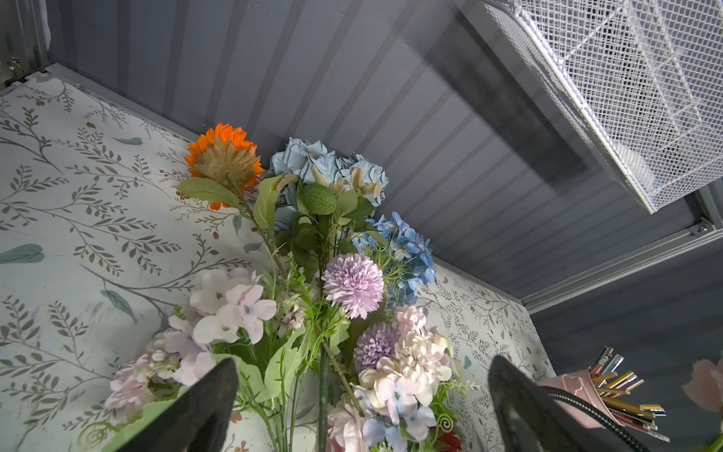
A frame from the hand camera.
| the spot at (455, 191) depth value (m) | 0.519 |
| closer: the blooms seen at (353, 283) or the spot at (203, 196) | blooms seen at (353, 283) |
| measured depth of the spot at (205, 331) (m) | 0.175 |
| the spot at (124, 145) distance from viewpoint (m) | 0.319 |
